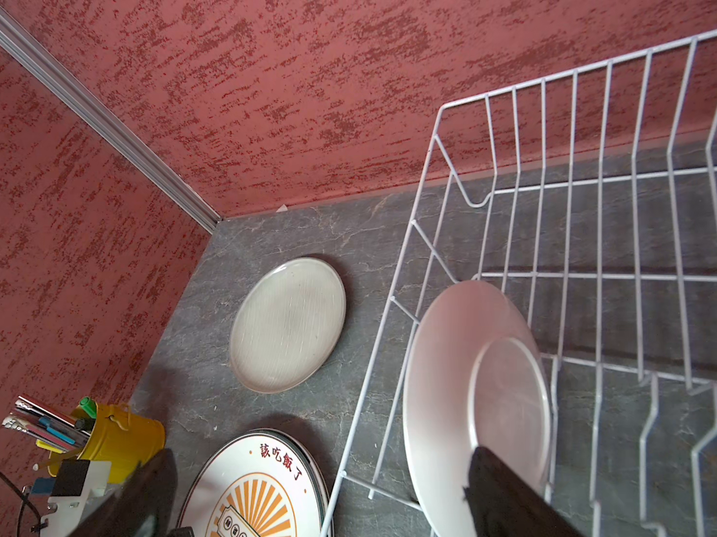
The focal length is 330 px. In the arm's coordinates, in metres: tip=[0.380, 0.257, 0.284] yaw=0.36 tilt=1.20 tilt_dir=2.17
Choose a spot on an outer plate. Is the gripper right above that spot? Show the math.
Outer plate: pixel (291, 312)
Where the gripper would land: (447, 519)
Error right in the picture ≈ -0.198 m
Error up in the picture ≈ 0.265 m
Picture right, in the arm's axes = (cos(yaw), sin(yaw)) = (cos(0.36), sin(0.36)) = (0.936, 0.352)
Picture up, in the arm's axes = (-sin(yaw), cos(yaw)) = (-0.352, 0.936)
Move = error right * picture right + error up * picture up = -0.198 * (0.936, 0.352) + 0.265 * (-0.352, 0.936) = (-0.279, 0.178) m
Target = tip + move = (0.380, 0.257) + (-0.279, 0.178) = (0.101, 0.435) m
Distance to move = sqrt((-0.279)^2 + 0.178^2) = 0.331 m
Lined up (within 0.02 m)? 0.331 >= 0.02, so no
